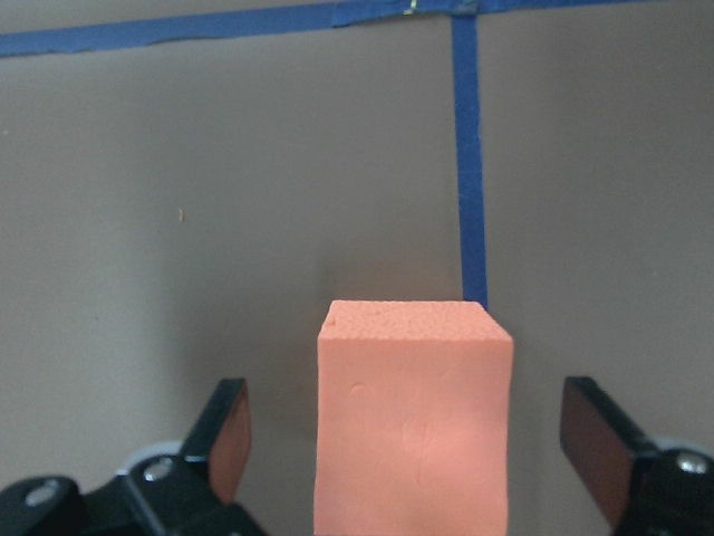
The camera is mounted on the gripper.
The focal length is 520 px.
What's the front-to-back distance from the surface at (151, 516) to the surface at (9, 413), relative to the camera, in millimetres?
134 mm
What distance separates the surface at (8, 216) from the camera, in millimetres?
210 mm
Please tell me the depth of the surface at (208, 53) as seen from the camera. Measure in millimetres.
201 mm
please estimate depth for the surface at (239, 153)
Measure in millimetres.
205 mm
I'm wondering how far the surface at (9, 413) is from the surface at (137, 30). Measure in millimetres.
167 mm
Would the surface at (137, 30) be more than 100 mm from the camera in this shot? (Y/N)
Y
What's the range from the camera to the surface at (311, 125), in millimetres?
203 mm
